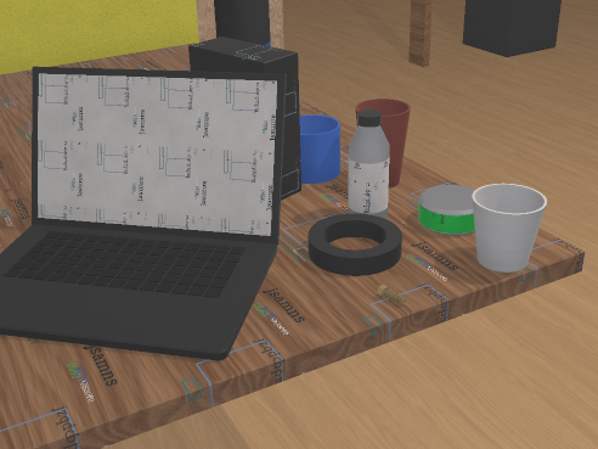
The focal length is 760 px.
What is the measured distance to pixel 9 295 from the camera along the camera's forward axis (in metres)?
0.84

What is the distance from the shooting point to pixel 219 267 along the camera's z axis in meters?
0.88

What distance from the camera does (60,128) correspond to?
0.97 metres

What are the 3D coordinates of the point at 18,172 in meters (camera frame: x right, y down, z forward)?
(-0.442, -0.082, 1.180)

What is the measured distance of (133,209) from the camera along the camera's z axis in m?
0.96

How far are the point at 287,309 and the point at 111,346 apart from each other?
19.0 centimetres

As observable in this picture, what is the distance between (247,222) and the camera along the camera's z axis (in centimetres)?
93.1

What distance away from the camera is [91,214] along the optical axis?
0.97m

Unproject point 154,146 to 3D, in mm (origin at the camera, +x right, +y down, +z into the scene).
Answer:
(-181, -98, 944)

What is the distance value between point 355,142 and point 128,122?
0.942 ft

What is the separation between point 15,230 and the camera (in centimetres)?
100.3

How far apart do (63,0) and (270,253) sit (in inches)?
42.03

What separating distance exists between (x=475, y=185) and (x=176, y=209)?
1.79 meters

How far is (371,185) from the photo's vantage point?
3.176ft

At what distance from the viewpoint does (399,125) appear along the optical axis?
3.412ft

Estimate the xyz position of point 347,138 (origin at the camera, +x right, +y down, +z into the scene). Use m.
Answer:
(0.080, -0.144, 1.269)
